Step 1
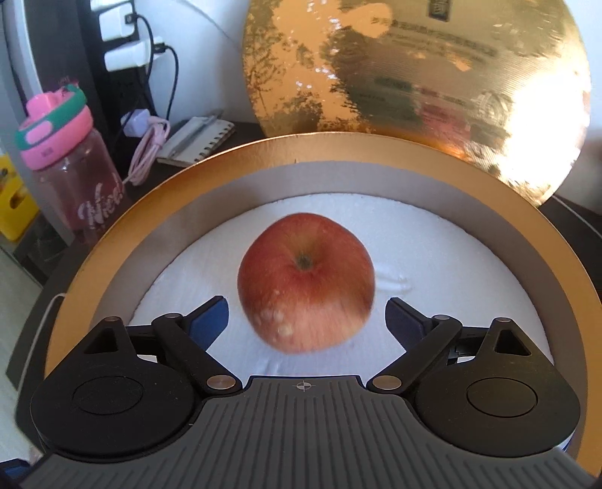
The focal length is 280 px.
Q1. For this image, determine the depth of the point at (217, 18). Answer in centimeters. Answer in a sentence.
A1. From the viewpoint of this photo, the point at (217, 18) is 27.9 centimeters away.

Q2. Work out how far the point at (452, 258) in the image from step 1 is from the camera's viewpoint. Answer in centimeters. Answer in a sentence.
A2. The point at (452, 258) in the image from step 1 is at a depth of 22.4 centimeters.

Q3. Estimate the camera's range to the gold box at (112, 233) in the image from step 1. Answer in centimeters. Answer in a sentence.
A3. The camera sees the gold box at (112, 233) in the image from step 1 at a depth of 15.5 centimeters.

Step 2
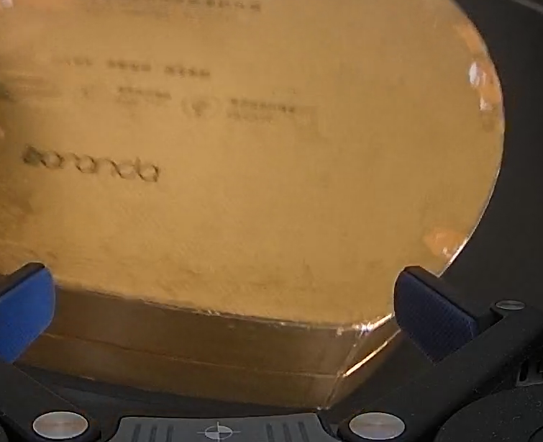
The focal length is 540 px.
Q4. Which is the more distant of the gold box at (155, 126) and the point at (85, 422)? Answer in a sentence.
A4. In this photo, of the gold box at (155, 126) and the point at (85, 422), the more distant one is the gold box at (155, 126).

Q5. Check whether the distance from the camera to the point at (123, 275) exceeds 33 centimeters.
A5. No.

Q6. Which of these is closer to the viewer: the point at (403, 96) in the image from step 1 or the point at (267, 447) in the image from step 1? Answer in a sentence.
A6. The point at (403, 96) in the image from step 1 and the point at (267, 447) in the image from step 1 differ in depth, and the closer of them is the point at (267, 447) in the image from step 1.

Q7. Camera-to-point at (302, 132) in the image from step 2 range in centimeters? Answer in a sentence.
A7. Relative to the camera, the point at (302, 132) in the image from step 2 sits at a depth of 22.2 centimeters.

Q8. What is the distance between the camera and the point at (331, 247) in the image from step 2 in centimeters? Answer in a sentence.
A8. From the lens, the point at (331, 247) in the image from step 2 is about 19.2 centimeters away.

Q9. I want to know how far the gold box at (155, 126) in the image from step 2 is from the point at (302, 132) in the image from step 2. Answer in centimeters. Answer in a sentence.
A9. Between the gold box at (155, 126) in the image from step 2 and the point at (302, 132) in the image from step 2, the distance is 6.1 centimeters.

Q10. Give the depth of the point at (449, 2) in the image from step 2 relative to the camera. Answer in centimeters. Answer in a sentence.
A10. The range from the camera to the point at (449, 2) in the image from step 2 is 29.6 centimeters.

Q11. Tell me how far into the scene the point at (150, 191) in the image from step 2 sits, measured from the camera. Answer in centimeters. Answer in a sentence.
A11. The photo places the point at (150, 191) in the image from step 2 at a depth of 19.8 centimeters.

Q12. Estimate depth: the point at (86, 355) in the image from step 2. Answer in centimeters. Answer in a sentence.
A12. From the lens, the point at (86, 355) in the image from step 2 is about 22.0 centimeters away.

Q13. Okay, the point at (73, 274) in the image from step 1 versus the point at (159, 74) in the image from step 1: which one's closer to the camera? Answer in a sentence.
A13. In the comparison between the point at (73, 274) in the image from step 1 and the point at (159, 74) in the image from step 1, the closer to the camera is the point at (73, 274) in the image from step 1.

